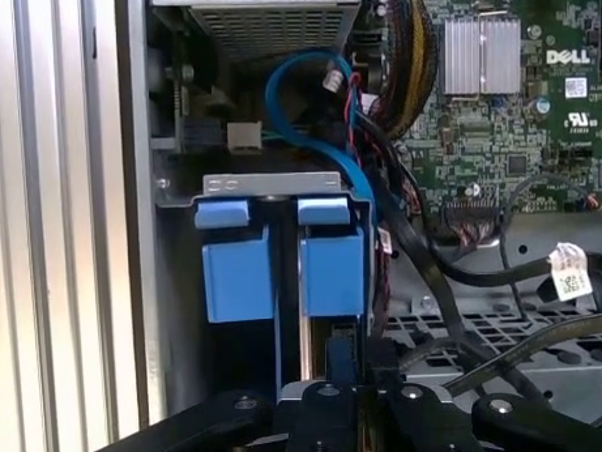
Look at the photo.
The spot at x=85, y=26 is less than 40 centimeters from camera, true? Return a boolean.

true

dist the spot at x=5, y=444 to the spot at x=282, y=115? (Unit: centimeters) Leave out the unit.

29.0

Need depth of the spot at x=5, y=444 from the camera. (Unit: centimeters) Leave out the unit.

34.5

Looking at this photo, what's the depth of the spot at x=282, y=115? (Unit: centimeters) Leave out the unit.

22.7

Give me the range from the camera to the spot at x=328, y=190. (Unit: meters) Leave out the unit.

0.167

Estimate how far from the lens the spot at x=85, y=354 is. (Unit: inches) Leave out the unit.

13.3

